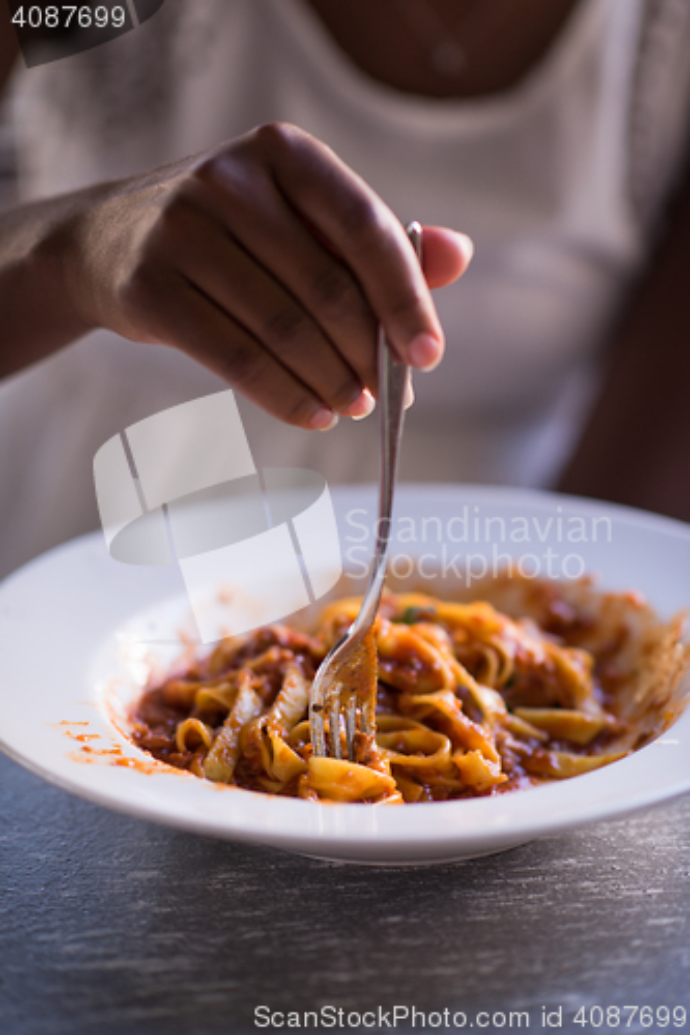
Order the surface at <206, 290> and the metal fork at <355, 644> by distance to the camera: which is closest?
The surface at <206, 290>.
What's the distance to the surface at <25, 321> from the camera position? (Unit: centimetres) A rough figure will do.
55 centimetres.
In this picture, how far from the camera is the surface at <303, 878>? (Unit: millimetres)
412 millimetres.
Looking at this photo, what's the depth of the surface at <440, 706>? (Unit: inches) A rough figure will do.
19 inches.
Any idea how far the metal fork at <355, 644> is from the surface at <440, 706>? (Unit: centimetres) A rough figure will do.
5 centimetres.
